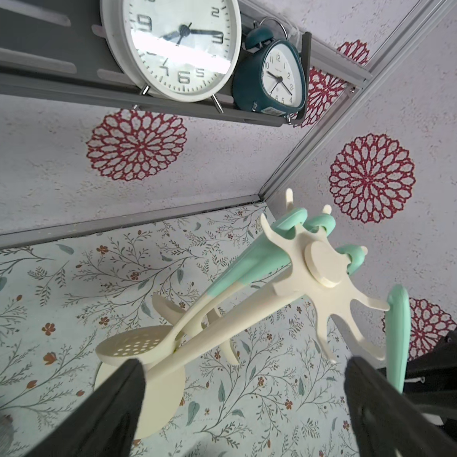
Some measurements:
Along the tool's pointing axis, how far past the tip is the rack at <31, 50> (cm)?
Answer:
About 14.7cm along the axis.
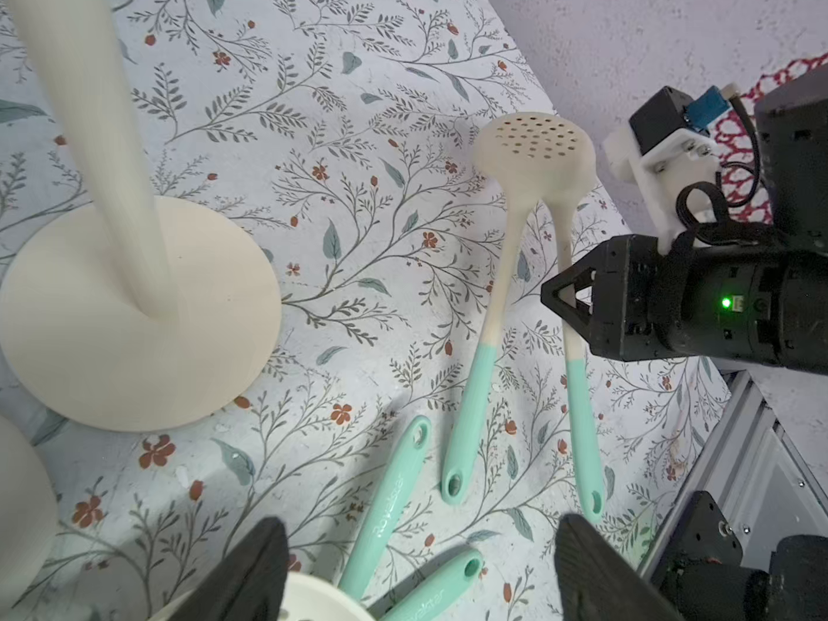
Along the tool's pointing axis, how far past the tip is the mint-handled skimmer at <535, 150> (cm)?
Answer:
About 28.5cm along the axis.
